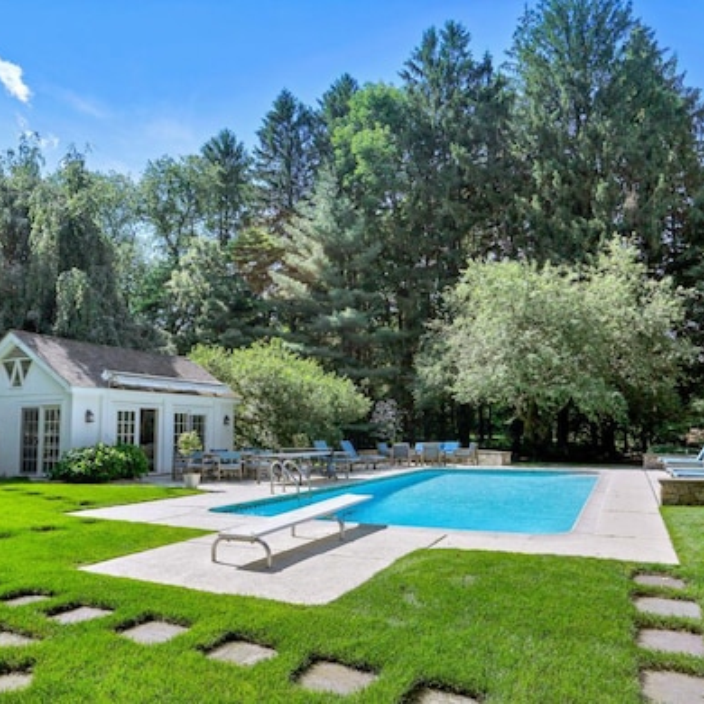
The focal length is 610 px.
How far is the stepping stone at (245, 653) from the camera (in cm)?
352.1
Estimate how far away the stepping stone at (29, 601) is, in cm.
443.4
